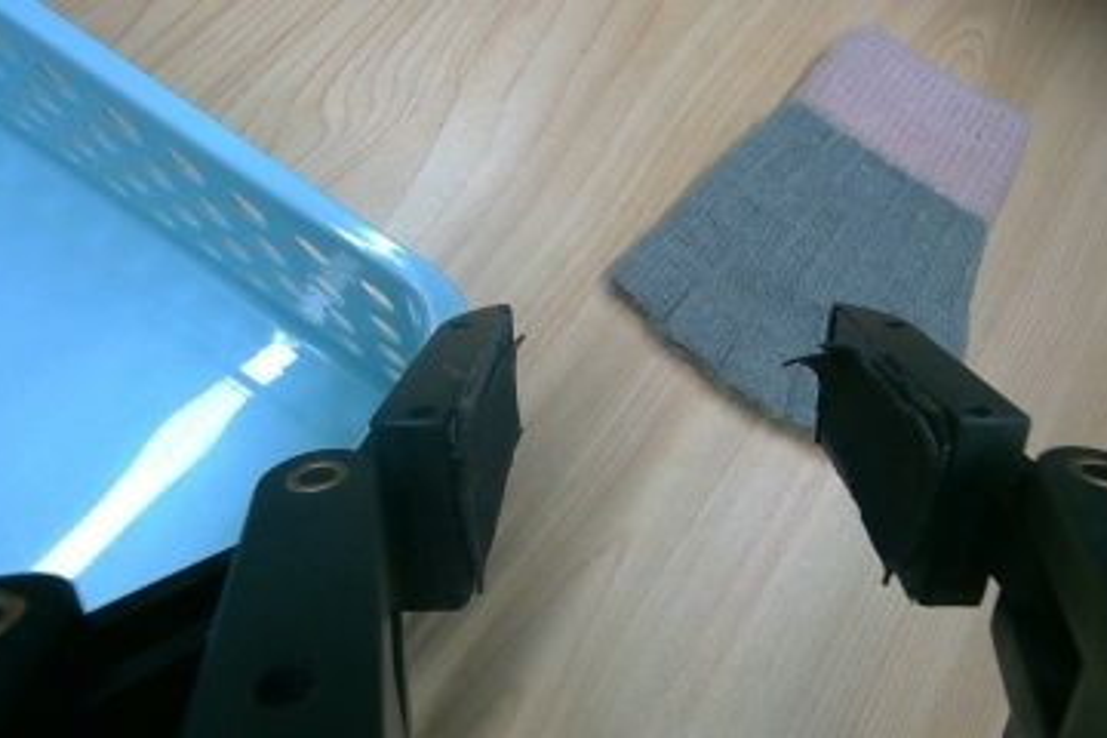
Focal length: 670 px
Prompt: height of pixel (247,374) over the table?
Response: Its height is 0.0 cm.

